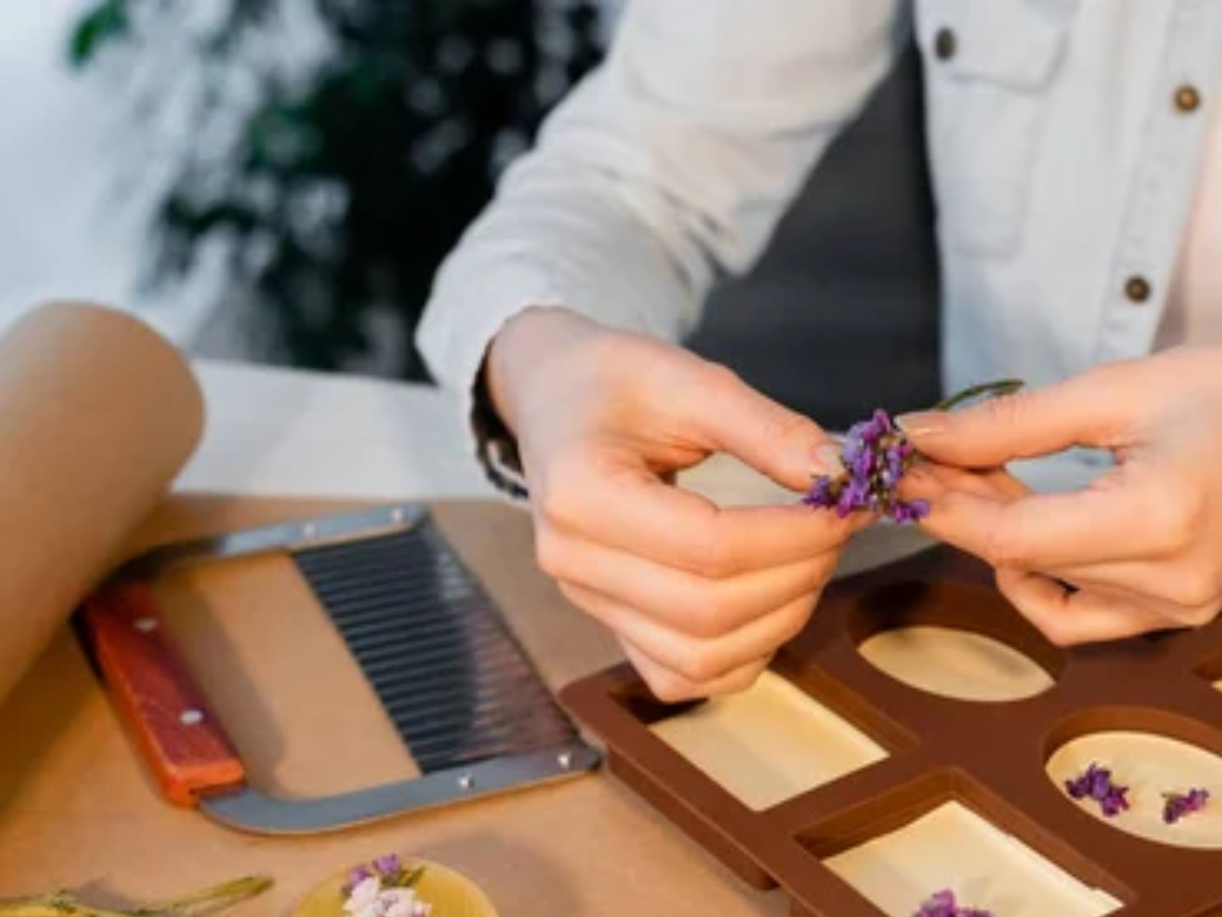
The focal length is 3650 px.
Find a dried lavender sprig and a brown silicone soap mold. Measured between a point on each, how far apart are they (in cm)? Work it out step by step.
Dried lavender sprig: pixel (884, 463), depth: about 95.6 cm
Brown silicone soap mold: pixel (1041, 809), depth: about 96.0 cm
Offset across the image: about 9.9 cm
Depth offset = 96.0 - 95.6 = 0.4 cm
Total distance = sqrt(offset across the image^2 + depth offset^2) = sqrt(9.9^2 + 0.4^2) = 9.9 cm
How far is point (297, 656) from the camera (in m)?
1.077
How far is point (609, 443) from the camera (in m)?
0.997
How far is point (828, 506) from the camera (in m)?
0.960
